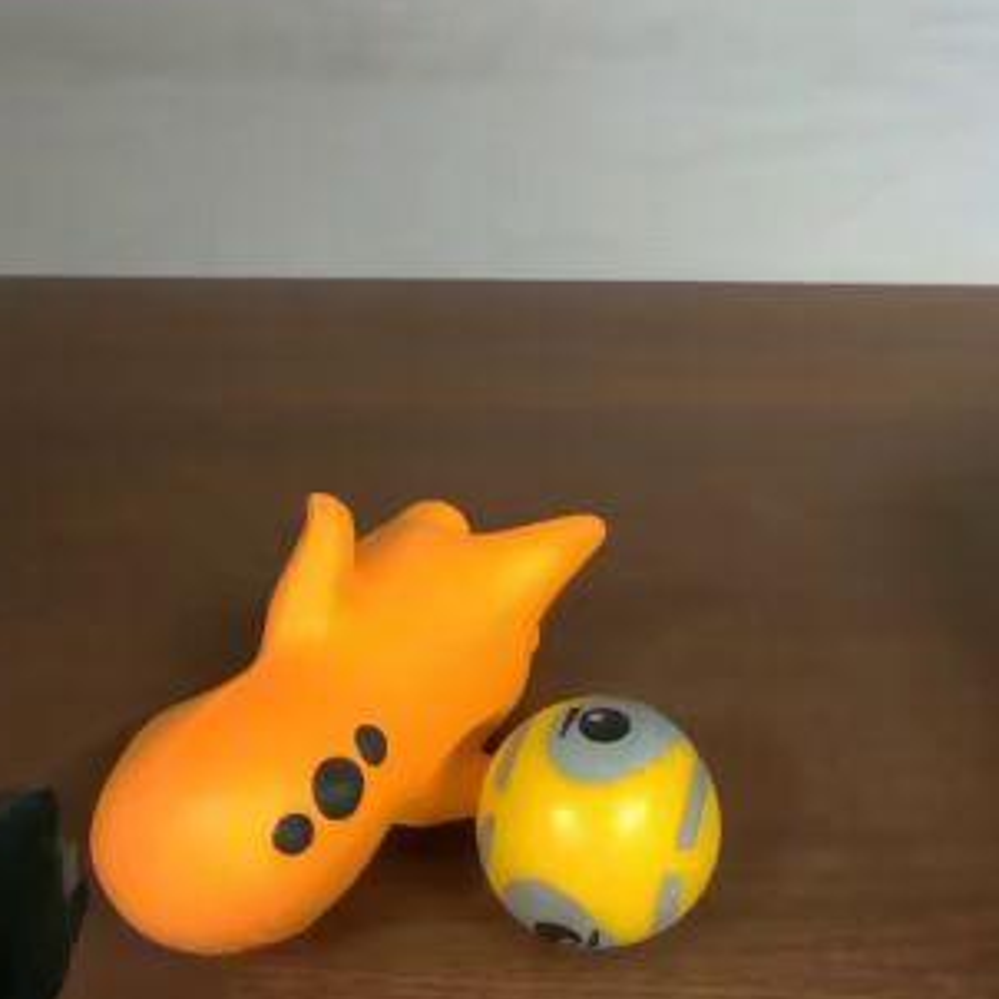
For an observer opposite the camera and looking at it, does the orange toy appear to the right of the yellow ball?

yes

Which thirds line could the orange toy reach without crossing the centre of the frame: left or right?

left

